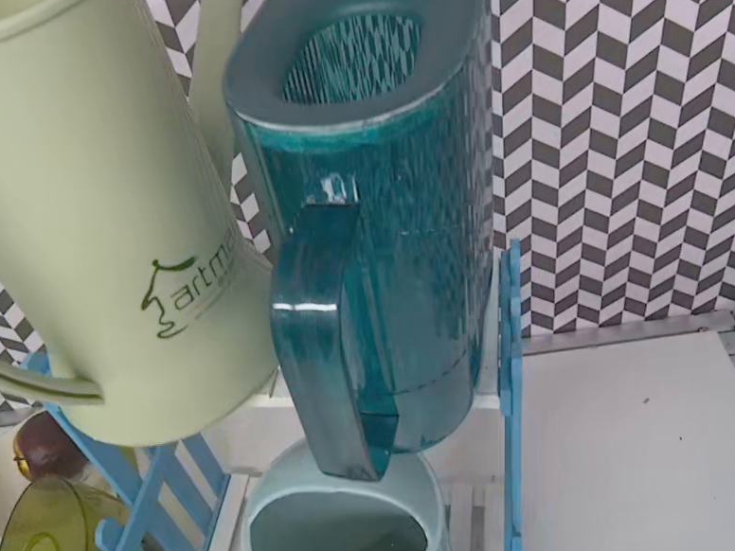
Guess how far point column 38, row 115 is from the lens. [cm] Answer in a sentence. From the viewpoint of this photo, point column 38, row 115 is 22.4 cm away.
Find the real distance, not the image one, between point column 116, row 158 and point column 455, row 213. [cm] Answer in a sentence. The actual distance between point column 116, row 158 and point column 455, row 213 is close to 13.6 cm.
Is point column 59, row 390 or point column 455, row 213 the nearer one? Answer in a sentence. Between point column 59, row 390 and point column 455, row 213, the one closer to the camera is point column 455, row 213.
